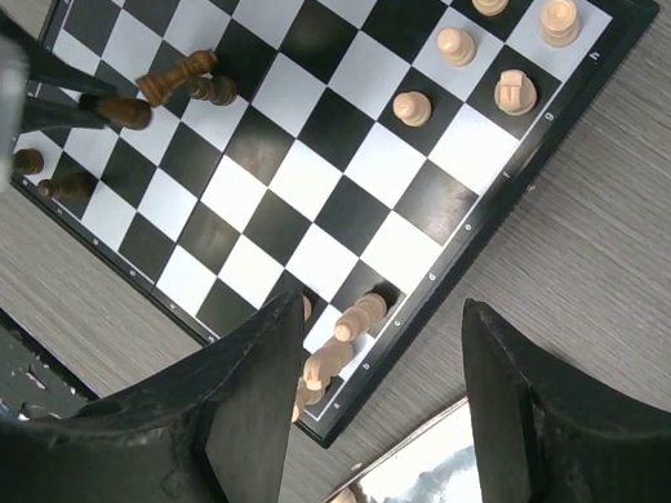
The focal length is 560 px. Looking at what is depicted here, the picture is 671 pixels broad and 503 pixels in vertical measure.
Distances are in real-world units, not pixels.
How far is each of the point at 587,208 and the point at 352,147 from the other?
0.120 m

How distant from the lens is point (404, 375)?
1.035 ft

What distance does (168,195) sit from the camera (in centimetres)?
33.5

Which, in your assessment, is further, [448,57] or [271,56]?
[271,56]

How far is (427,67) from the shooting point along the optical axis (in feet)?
0.862

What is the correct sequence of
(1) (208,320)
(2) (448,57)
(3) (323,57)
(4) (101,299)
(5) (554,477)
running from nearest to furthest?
(5) (554,477) < (2) (448,57) < (3) (323,57) < (1) (208,320) < (4) (101,299)

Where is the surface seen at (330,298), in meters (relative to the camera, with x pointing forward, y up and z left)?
(0.306, -0.026, 0.002)

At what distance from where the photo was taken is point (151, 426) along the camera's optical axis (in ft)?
0.208

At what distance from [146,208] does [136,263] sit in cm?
3.6

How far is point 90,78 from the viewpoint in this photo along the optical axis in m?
0.256

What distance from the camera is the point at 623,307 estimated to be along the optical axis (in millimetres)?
263

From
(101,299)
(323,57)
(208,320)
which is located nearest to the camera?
(323,57)

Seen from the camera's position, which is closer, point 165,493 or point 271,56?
point 165,493

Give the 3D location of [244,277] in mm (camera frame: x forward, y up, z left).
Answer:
(325, -15, 51)

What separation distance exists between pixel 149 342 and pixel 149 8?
0.678 feet

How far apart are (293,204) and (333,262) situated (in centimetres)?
3.8

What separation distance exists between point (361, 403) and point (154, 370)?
15.3 centimetres

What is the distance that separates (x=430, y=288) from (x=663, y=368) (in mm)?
122

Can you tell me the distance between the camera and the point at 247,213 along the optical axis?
31.6 cm

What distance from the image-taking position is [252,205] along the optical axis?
0.314m

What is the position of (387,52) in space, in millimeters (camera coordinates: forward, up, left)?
(269, 97, -26)

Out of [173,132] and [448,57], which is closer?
[448,57]

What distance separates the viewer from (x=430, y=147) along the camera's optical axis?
269 mm
